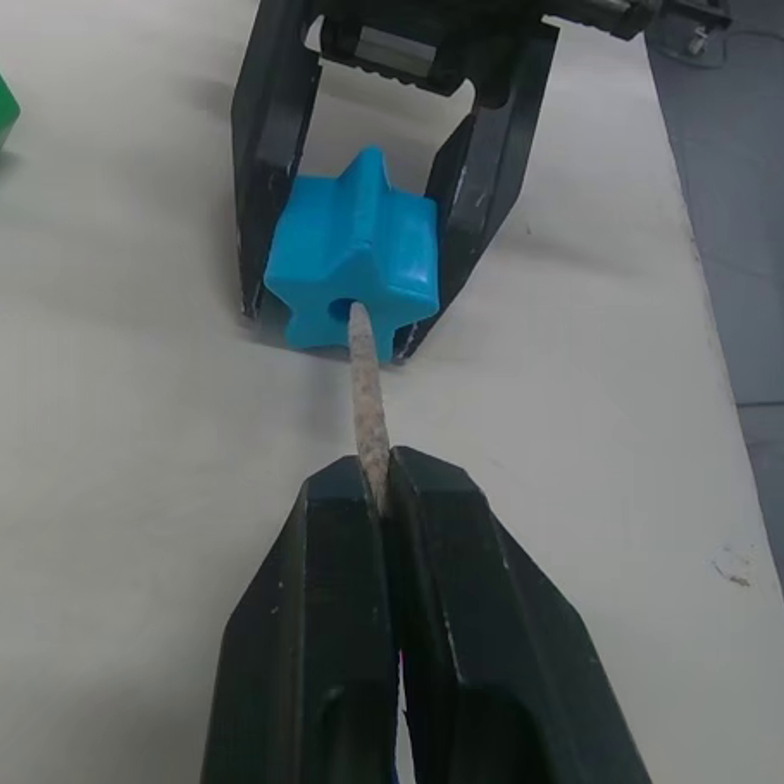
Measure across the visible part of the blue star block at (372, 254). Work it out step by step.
Actual size ≈ 3.3 cm
Endpoints: (269, 254), (438, 254)
Apparent size = 438 − 269 = 169 px
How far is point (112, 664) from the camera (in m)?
0.105
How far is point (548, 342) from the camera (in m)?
0.166
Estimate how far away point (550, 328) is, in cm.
16.9
